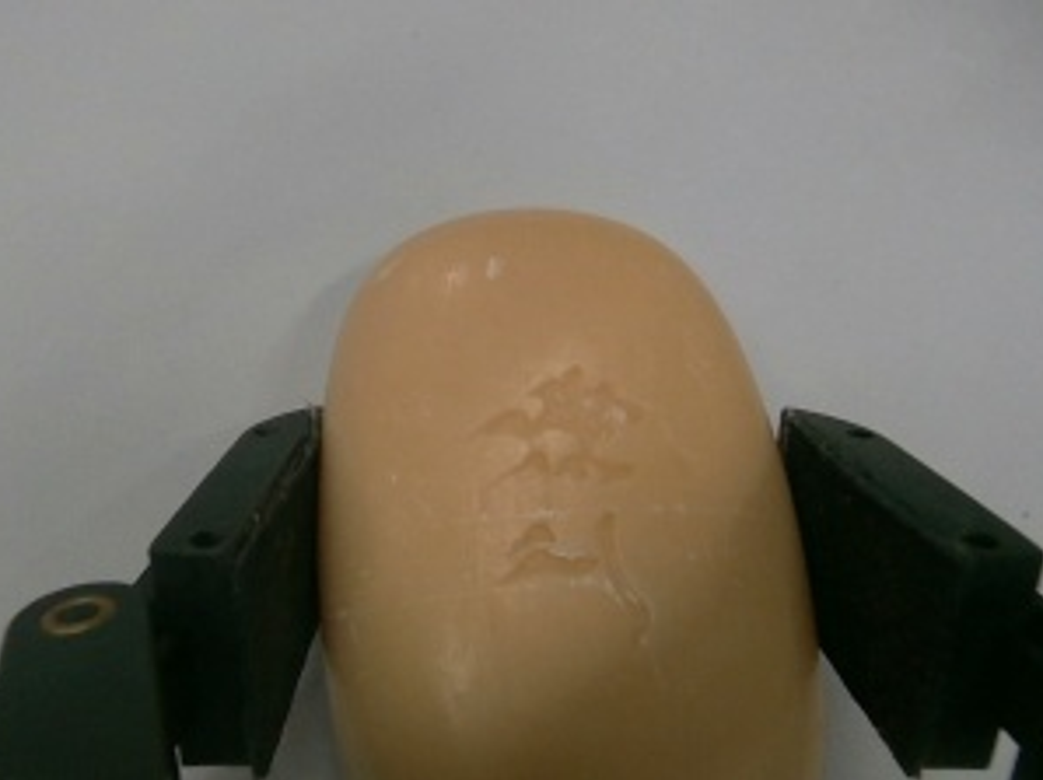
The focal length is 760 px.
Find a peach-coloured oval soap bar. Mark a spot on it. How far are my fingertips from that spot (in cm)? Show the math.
Where the fingertips would meet: pixel (537, 470), depth ≈ 11.4 cm
Peach-coloured oval soap bar: pixel (568, 613), depth ≈ 6.9 cm
Ahead = object depth − fingertip depth = 6.9 − 11.4 = -4.5 cm
Right of the fingertips ≈ -0.1 cm
Down from the fingertips ≈ 1.0 cm
Straight-line distance = √(ahead² + right² + down²) = √((-4.5)² + (-0.1)² + 1.0²) = 4.6 cm
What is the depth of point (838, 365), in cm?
11.8
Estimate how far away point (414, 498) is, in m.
0.075
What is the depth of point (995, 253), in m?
0.127
